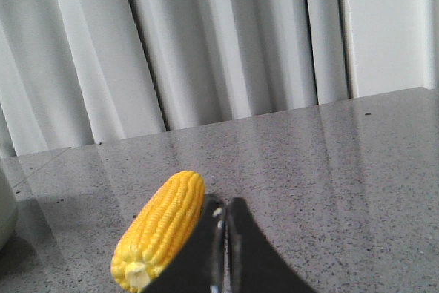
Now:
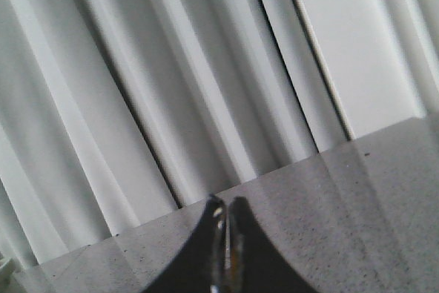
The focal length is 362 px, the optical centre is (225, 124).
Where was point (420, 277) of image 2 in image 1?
[405, 236]
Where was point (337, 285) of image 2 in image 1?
[319, 228]
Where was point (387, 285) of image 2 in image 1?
[370, 236]
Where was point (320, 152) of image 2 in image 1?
[320, 104]
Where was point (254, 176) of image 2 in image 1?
[248, 115]
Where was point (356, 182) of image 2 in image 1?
[352, 139]
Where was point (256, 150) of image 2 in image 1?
[255, 89]
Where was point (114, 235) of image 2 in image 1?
[97, 143]
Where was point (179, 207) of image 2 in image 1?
[168, 129]
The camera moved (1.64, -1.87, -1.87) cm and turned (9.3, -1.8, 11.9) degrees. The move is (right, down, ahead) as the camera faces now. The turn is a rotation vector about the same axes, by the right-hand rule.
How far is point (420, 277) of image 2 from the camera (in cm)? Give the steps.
In image 1: (405, 236)
Lens distortion: small
With the camera's turn undone = (405, 236) rotated by (-9.3, 1.8, -11.9) degrees = (458, 261)
Disparity in x = 458 - 420 = 38 px
Pixels from centre = 458 - 225 = 233 px
Depth = (focal length × move right - pixels from centre × move ahead) / disparity = (362 × 1.64 - 233 × (-1.87)) / 38 = (593.68 - (-435.71)) / 38 = 1029.39 / 38 = 27.1 cm
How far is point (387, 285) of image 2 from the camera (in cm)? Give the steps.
In image 1: (370, 236)
Lens distortion: small
With the camera's turn undone = (370, 236) rotated by (-9.3, 1.8, -11.9) degrees = (421, 269)
Disparity in x = 421 - 387 = 34 px
Pixels from centre = 421 - 225 = 196 px
Depth = (focal length × move right - pixels from centre × move ahead) / disparity = (362 × 1.64 - 196 × (-1.87)) / 34 = (593.68 - (-366.52)) / 34 = 960.2 / 34 = 28.2 cm
